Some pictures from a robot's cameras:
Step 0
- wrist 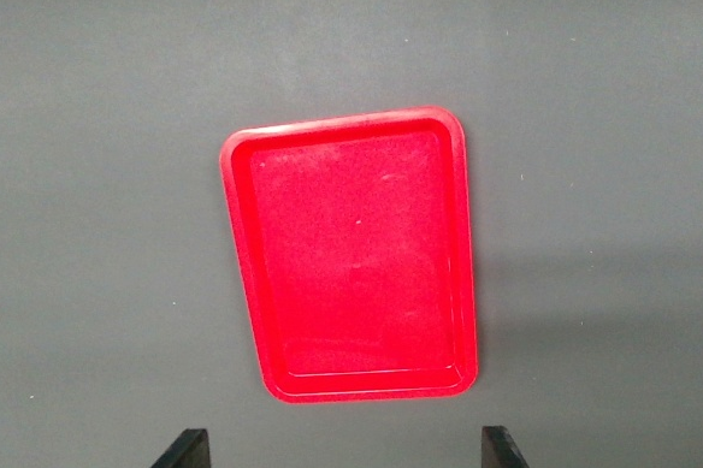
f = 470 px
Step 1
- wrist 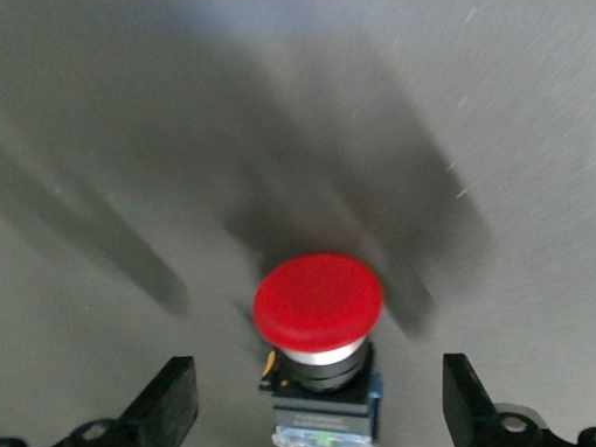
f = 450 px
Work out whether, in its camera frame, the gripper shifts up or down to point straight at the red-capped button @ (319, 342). up
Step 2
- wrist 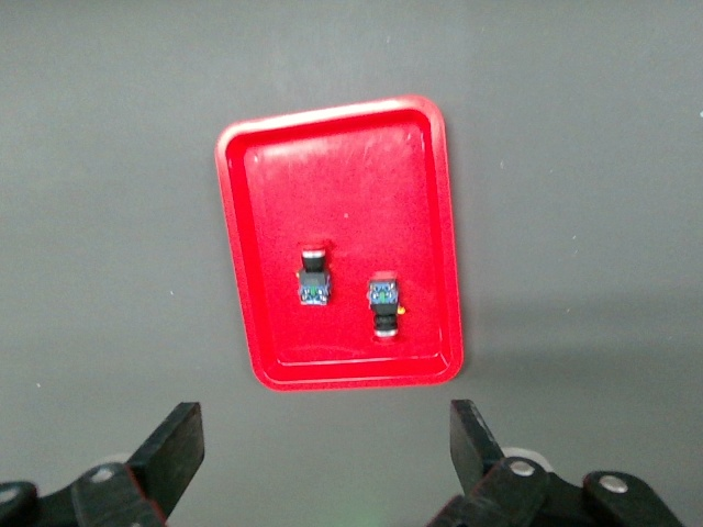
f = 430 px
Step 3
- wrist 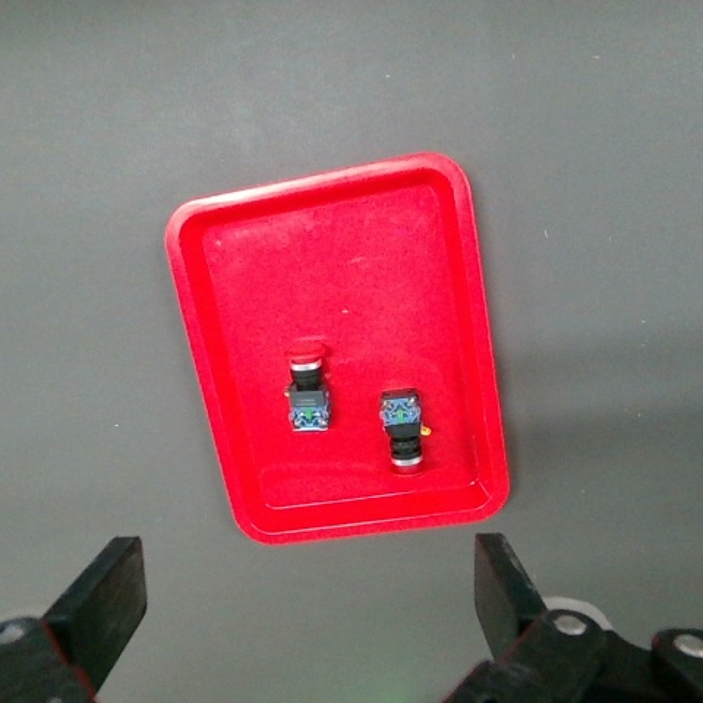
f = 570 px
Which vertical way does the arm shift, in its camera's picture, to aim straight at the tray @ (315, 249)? up
